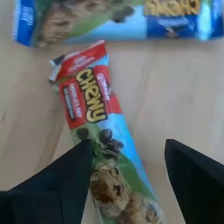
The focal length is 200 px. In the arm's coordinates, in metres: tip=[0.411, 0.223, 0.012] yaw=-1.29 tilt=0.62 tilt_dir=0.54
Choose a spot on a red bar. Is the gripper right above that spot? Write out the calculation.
Red bar: pixel (106, 180)
Spot straight below the gripper: (130, 147)
Gap right in the image ≈ -0.014 m
Gap up in the image ≈ -0.018 m
Image right, in the arm's axes = (cos(yaw), sin(yaw)) = (cos(-1.29), sin(-1.29)) = (0.277, -0.961)
Image up, in the arm's axes = (-sin(yaw), cos(yaw)) = (0.961, 0.277)
Move = gap right × image right + gap up × image up = -0.014 × (0.277, -0.961) + (-0.018) × (0.961, 0.277) = (-0.021, 0.008) m
New position = tip + move = (0.411, 0.223) + (-0.021, 0.008) = (0.390, 0.231) m
Length of the move = √((-0.021)² + 0.008²) = 0.022 m
Lined up (within 0.02 m)? 0.022 ≥ 0.02, so no
